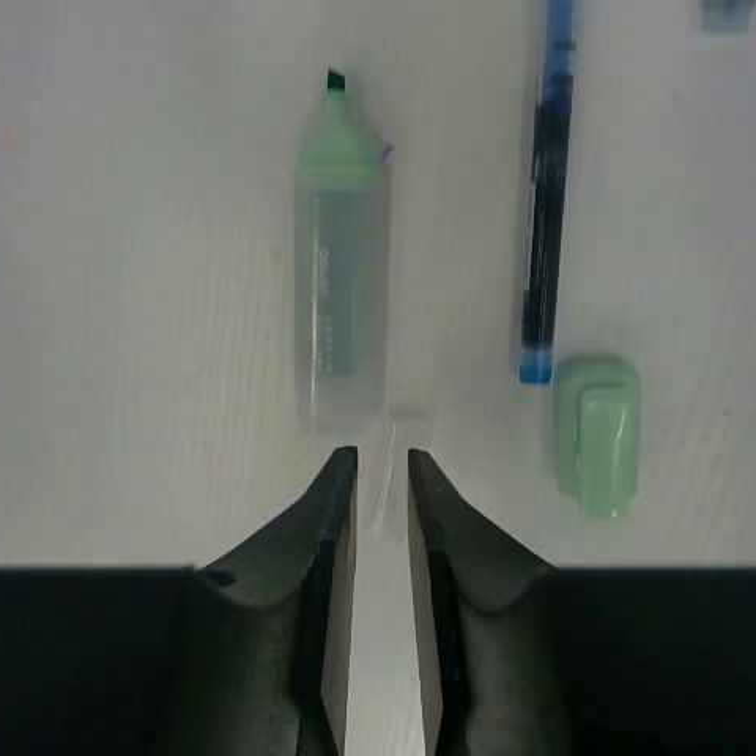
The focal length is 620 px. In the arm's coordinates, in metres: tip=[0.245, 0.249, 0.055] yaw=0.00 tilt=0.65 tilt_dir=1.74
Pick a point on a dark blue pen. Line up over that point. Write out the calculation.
Dark blue pen: pixel (552, 125)
Going straight down, the gripper lands at: (404, 410)
Offset right in the picture ≈ 0.041 m
Offset up in the picture ≈ 0.083 m
Picture right, in the arm's axes = (cos(yaw), sin(yaw)) = (cos(0.00), sin(0.00)) = (1.000, 0.000)
Picture up, in the arm's axes = (-sin(yaw), cos(yaw)) = (0.000, 1.000)
Move = offset right × picture right + offset up × picture up = 0.041 × (1.000, 0.000) + 0.083 × (0.000, 1.000) = (0.041, 0.083) m
New position = tip + move = (0.245, 0.249) + (0.041, 0.083) = (0.286, 0.332) m
Distance to move = √(0.041² + 0.083²) = 0.093 m
Lined up before moving (within 0.02 m)? 0.093 ≥ 0.02, so no
